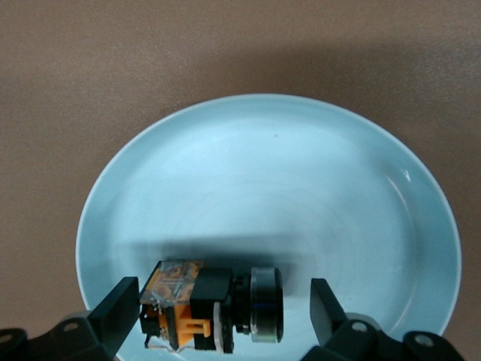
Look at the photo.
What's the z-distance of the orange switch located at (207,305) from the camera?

approx. 0.128 m

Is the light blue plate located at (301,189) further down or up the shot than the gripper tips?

up

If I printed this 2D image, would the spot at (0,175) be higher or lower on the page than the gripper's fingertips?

higher

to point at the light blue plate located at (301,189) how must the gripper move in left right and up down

0.038 m right, then 0.062 m up

